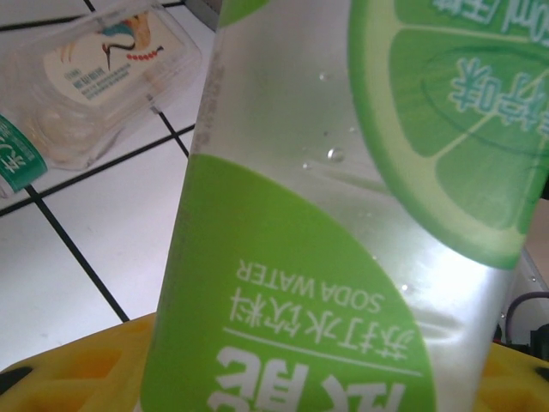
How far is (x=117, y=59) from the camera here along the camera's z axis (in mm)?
179

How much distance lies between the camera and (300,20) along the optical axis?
0.05 meters

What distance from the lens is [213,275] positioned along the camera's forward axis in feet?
0.18

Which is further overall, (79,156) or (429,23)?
(79,156)

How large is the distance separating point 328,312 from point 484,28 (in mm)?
49

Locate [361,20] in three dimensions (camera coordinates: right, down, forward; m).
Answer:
(0.014, -0.029, 0.052)

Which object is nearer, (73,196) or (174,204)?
(73,196)

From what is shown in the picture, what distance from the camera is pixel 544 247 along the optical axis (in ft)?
1.86

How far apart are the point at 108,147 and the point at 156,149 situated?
3.2cm

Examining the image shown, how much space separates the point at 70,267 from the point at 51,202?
0.129 feet

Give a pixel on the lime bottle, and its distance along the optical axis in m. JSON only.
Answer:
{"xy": [343, 257], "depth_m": 0.054}

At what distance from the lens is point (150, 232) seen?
8.82 inches

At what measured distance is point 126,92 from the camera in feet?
0.60

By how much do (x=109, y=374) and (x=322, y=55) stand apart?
0.07m

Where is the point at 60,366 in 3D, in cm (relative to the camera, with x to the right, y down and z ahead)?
(-4.0, 3.0, 6.4)

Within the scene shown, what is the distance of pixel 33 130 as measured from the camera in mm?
157

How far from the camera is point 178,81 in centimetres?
25.4
